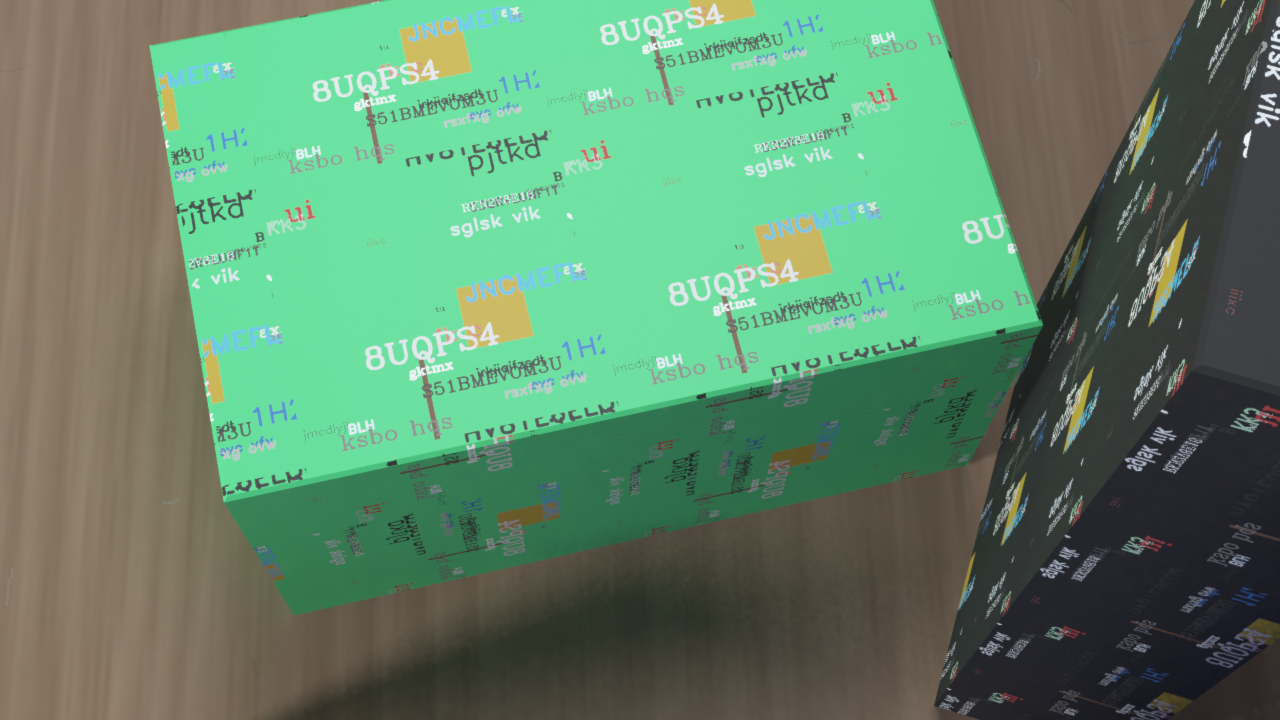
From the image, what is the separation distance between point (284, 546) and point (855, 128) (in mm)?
136

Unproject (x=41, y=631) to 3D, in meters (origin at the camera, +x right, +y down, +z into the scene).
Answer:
(-0.129, 0.058, 0.412)

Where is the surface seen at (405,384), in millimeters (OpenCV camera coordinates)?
(-42, 4, 346)

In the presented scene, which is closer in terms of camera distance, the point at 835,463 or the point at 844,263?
the point at 844,263

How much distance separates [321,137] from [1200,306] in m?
0.188

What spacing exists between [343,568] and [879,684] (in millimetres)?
117

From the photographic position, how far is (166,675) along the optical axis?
1.341 feet

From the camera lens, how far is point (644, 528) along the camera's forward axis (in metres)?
0.415

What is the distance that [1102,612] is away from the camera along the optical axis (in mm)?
318

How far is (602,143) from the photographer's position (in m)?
0.365

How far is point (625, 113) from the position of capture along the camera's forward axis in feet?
1.206

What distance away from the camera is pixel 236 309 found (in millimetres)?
351

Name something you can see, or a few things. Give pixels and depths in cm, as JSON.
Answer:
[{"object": "box", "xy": [578, 272], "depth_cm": 35.5}]

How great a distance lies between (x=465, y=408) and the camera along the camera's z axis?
1.131 ft

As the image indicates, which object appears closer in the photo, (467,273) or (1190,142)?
(1190,142)

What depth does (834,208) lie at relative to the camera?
1.184 ft

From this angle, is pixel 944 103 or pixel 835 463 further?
pixel 835 463

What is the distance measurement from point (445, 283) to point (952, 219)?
9.6cm
